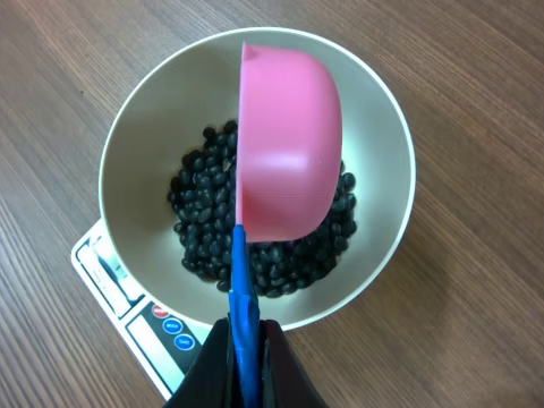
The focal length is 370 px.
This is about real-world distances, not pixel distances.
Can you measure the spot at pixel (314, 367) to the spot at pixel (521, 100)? ~9.9 inches
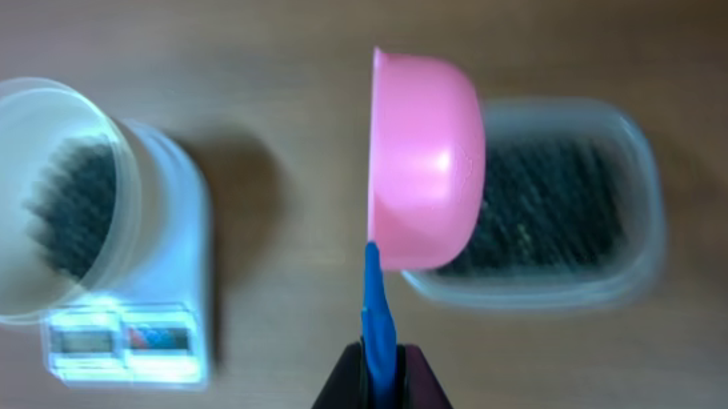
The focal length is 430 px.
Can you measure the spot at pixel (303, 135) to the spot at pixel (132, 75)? ~7.5 inches
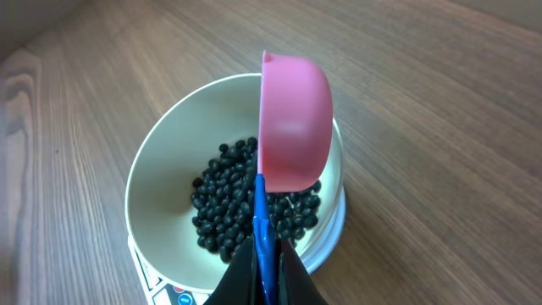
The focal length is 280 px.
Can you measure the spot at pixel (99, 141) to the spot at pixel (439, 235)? ~17.7 inches
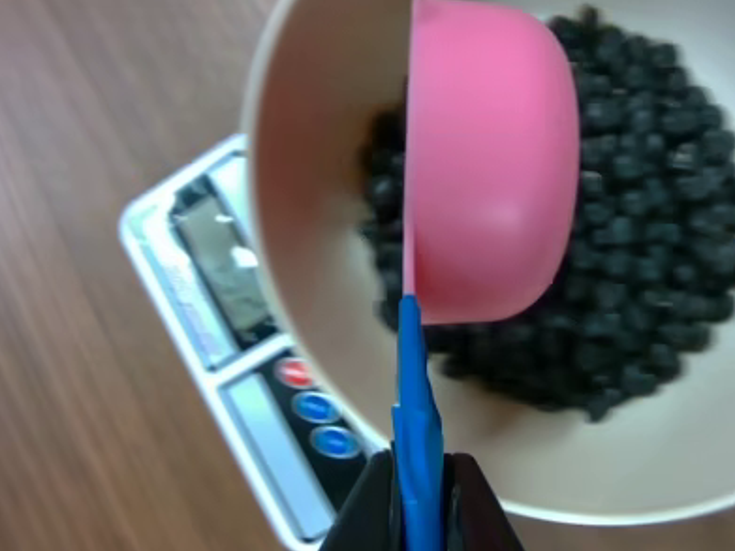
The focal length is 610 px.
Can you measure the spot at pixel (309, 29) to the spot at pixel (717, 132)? ~5.0 inches
